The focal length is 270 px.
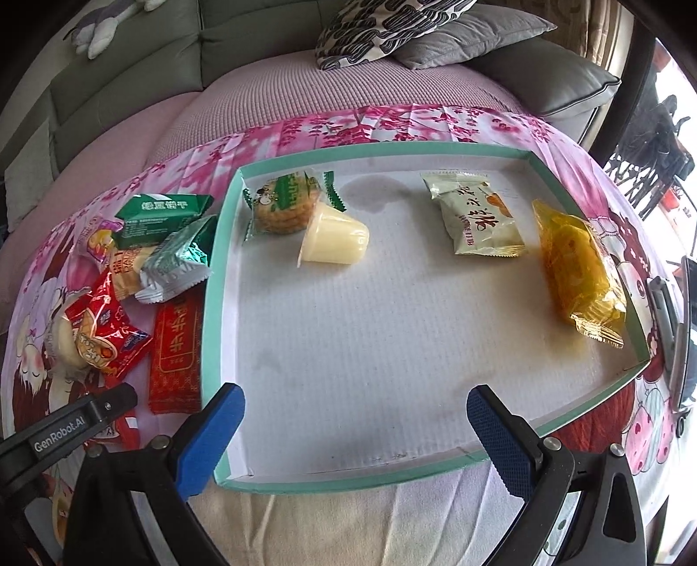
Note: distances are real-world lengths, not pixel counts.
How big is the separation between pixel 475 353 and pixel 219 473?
0.508 ft

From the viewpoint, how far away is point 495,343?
0.146 metres

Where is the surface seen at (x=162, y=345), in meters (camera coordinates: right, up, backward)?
(-0.128, -0.039, -0.149)

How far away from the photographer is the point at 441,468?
0.325 ft

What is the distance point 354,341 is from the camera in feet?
0.502

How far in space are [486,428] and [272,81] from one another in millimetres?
571

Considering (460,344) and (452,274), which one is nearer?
(460,344)

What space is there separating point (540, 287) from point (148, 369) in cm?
29.6

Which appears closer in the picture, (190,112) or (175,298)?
(175,298)

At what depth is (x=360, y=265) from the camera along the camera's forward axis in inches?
7.05

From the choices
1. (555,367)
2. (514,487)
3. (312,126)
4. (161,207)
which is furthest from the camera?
(312,126)

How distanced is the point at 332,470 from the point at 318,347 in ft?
0.232

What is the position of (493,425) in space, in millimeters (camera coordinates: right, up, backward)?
(52, -50, -77)

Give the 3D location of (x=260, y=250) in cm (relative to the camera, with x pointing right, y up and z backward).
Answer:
(-6.5, 2.5, -19.1)

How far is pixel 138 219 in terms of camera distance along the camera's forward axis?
0.488 feet

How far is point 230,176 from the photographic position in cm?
24.8

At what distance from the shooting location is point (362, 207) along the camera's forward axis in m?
0.207

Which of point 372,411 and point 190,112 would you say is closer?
point 372,411

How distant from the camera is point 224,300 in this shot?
0.158 metres

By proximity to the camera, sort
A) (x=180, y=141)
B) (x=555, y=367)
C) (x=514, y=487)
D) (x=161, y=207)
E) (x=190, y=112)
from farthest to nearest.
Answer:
(x=190, y=112) > (x=180, y=141) > (x=161, y=207) > (x=555, y=367) > (x=514, y=487)

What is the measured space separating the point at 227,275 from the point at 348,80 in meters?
0.395

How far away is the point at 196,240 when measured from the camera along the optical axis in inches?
6.12

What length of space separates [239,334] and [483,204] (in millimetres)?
194
